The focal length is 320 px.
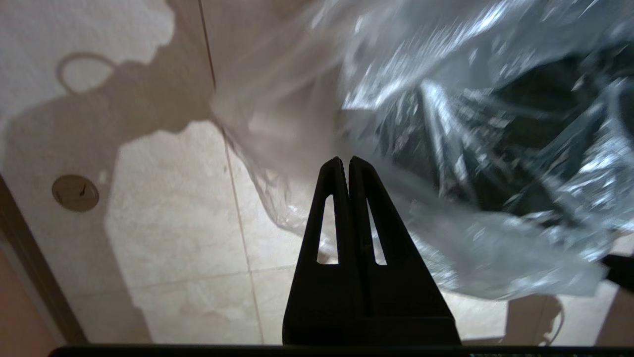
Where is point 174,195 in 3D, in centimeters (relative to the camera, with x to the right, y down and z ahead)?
(-21.6, 1.9, 49.7)

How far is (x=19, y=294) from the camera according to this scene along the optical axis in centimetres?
47.2

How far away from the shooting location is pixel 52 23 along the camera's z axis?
15.46 inches

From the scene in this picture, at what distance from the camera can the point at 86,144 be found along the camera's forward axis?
45.1cm

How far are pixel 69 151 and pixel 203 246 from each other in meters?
0.234

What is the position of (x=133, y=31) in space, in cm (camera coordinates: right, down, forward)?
(-22.9, -19.2, 40.8)

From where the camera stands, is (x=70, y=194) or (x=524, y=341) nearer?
(x=70, y=194)

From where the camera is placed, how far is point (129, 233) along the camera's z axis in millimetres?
512

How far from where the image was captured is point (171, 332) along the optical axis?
0.601 metres

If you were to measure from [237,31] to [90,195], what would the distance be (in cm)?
32.2

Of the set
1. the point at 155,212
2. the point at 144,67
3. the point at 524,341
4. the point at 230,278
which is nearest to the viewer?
the point at 144,67

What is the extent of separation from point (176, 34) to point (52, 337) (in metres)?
0.515

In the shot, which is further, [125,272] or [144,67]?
[125,272]

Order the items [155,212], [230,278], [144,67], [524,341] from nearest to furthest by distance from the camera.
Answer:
1. [144,67]
2. [155,212]
3. [230,278]
4. [524,341]

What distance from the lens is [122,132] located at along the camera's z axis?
17.79 inches

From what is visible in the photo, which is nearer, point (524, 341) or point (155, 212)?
point (155, 212)

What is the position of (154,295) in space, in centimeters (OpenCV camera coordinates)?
(-28.0, 19.8, 56.4)

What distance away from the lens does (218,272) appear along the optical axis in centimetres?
56.4

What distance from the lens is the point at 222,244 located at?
0.544 metres

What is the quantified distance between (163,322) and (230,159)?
34.2 cm

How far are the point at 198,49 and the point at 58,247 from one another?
0.381m

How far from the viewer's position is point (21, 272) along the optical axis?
1.549ft

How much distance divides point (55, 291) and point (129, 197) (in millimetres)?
212
